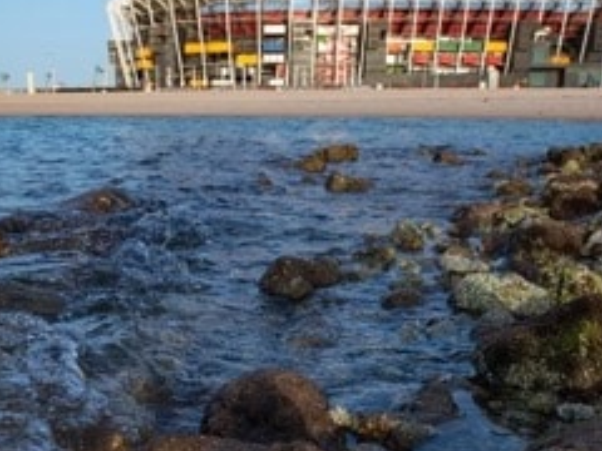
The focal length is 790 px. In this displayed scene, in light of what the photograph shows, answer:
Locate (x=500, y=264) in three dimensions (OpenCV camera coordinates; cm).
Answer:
(214, 43, 906)

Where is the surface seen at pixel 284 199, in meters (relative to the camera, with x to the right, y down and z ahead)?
(-0.35, -0.49, 14.72)

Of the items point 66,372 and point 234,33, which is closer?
point 66,372

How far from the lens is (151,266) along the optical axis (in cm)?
896

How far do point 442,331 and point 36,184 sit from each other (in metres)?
12.2

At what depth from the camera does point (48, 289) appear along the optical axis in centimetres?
766

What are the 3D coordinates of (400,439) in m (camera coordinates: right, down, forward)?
(0.53, 1.20, 4.53)

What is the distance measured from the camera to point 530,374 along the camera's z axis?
537 cm

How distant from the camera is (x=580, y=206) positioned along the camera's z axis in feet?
39.7

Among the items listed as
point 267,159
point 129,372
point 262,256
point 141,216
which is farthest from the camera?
point 267,159

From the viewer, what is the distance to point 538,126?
37208mm

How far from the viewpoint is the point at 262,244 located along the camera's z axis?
10.6 meters

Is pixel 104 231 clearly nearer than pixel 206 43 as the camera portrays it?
Yes

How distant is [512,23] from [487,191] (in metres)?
65.8

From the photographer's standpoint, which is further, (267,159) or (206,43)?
(206,43)

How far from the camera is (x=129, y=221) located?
1173 cm

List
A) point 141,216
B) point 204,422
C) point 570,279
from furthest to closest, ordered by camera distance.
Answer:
point 141,216 > point 570,279 > point 204,422

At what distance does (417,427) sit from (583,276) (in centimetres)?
333

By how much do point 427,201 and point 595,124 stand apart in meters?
26.2

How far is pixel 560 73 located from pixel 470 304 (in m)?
72.8

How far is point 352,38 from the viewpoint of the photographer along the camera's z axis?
7597cm

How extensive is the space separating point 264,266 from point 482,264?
2.41 m

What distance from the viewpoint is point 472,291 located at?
7170mm
